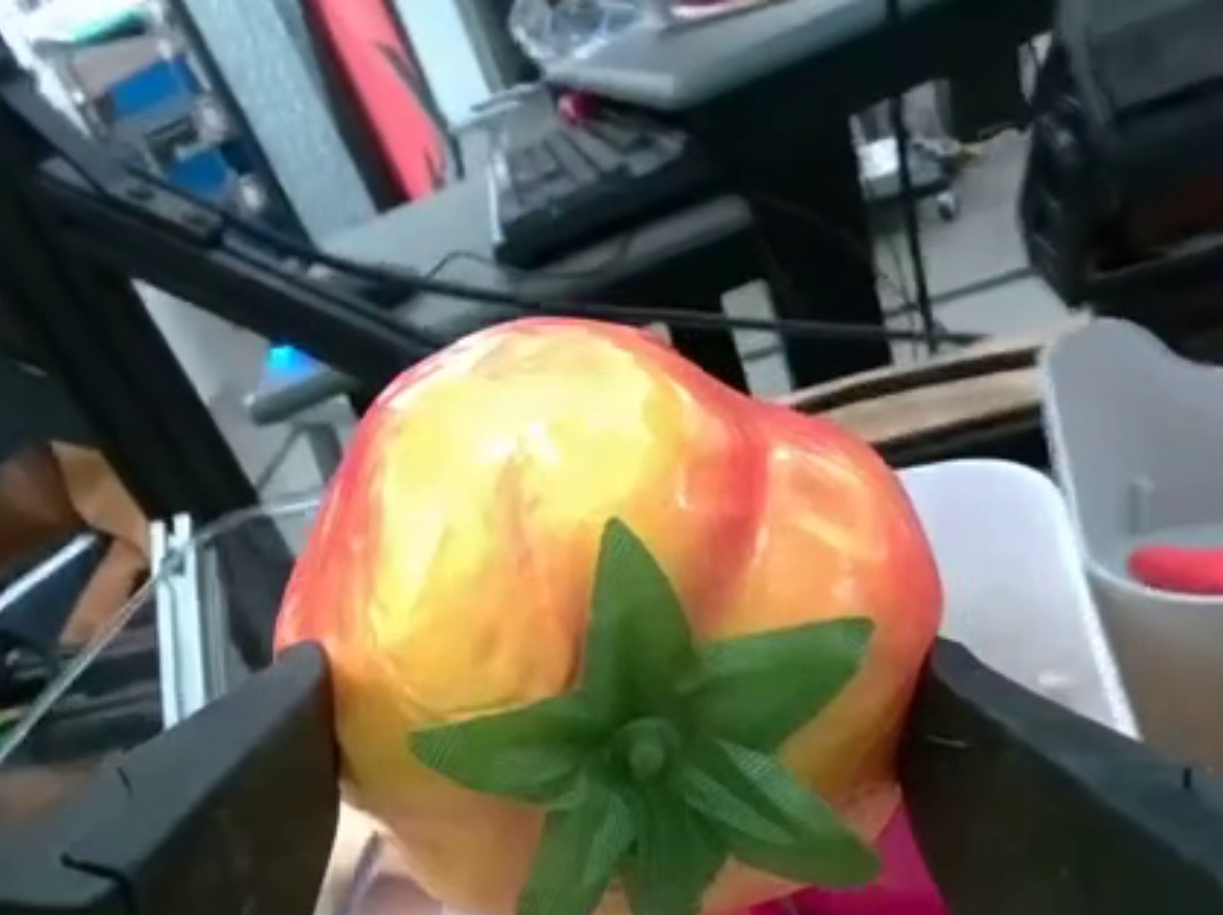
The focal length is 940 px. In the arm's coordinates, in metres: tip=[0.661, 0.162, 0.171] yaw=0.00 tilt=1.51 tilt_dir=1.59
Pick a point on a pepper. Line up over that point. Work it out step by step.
Pepper: pixel (623, 628)
Spot straight below the gripper: (626, 688)
Offset right in the picture ≈ 0.004 m
Offset up in the picture ≈ -0.017 m, after correcting for the viewing angle (in raw pixels, the point is above the landing spot)
Picture right, in the arm's axes = (cos(yaw), sin(yaw)) = (cos(0.00), sin(0.00)) = (1.000, 0.000)
Picture up, in the arm's axes = (-sin(yaw), cos(yaw)) = (0.000, 1.000)
Move = offset right × picture right + offset up × picture up = 0.004 × (1.000, 0.000) + (-0.017) × (0.000, 1.000) = (0.004, -0.017) m
New position = tip + move = (0.661, 0.162) + (0.004, -0.017) = (0.665, 0.145) m
Length of the move = √(0.004² + (-0.017)²) = 0.017 m
Lined up already (within 0.02 m)? 0.017 < 0.02, so yes
